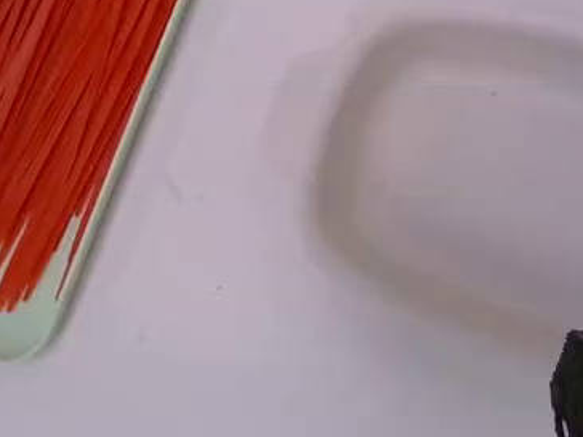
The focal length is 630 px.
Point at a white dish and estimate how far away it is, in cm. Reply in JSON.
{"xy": [543, 175], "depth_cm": 29.8}
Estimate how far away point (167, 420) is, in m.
0.33
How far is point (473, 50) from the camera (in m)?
0.32
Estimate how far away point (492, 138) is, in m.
0.31
